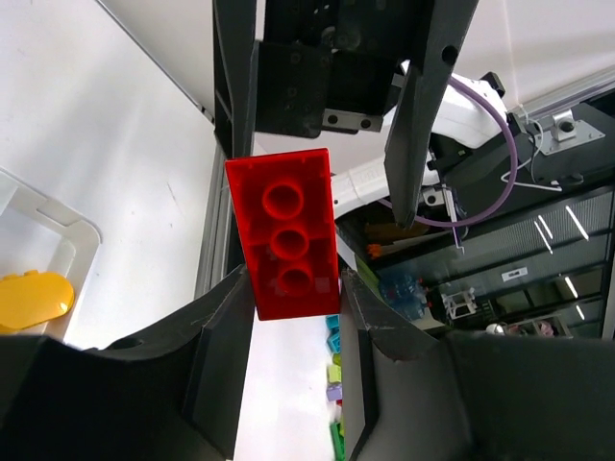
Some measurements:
Distance, the spot at pixel column 331, row 20 to the spot at pixel column 281, row 98? I need it in m.
Answer:
0.046m
How far away from the viewer does the spot at pixel column 281, row 98 sit? I need it in m.
Answer:
0.206m
Say how far the small red plastic brick at column 283, row 235 is from the spot at pixel column 362, row 43. I need it in m.
Answer:
0.117m
